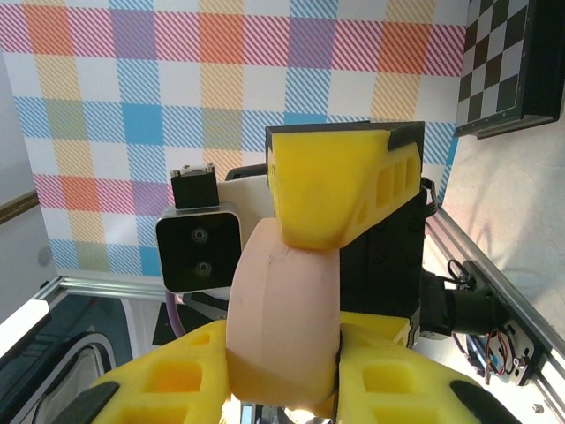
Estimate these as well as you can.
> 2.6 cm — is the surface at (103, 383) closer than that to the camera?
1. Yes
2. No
2. No
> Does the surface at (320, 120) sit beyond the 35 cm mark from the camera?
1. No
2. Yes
2. Yes
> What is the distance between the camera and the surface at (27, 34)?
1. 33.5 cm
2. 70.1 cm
2. 70.1 cm
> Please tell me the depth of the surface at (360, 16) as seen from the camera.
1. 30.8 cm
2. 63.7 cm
2. 63.7 cm
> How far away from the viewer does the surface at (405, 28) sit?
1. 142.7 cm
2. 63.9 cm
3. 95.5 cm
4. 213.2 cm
2. 63.9 cm
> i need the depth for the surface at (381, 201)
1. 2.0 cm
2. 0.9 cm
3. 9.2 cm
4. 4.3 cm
3. 9.2 cm
